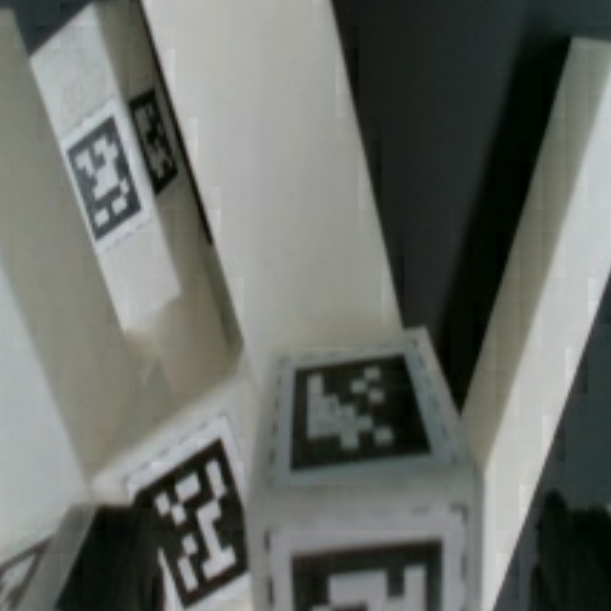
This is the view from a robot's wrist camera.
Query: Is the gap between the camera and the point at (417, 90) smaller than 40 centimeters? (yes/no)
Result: Yes.
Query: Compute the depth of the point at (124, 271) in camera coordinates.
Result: 16.7 centimeters.
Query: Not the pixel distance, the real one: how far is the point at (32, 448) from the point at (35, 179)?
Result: 3.5 centimeters.
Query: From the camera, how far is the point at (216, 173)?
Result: 8.6 centimeters.
